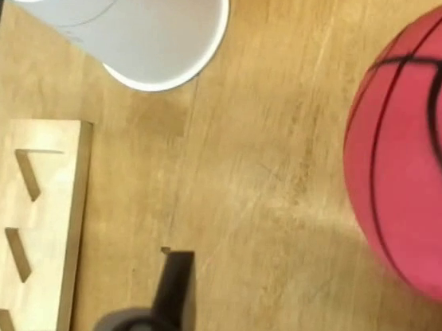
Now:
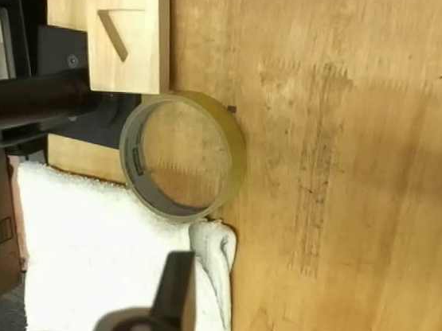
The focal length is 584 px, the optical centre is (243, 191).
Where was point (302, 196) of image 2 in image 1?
out of view
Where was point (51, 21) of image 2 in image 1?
out of view
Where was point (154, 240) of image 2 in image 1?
out of view
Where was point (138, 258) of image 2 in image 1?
out of view
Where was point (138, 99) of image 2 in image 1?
out of view
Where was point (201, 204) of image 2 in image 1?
out of view
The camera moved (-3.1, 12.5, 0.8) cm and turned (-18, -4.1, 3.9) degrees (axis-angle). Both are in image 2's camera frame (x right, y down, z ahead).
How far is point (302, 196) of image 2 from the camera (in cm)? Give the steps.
Same point in image 1: out of view, so can't triangulate
Depth by eye ~ 36.8 cm
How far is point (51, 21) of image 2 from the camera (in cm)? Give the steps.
Same point in image 1: out of view, so can't triangulate
Depth by eye ~ 41.0 cm
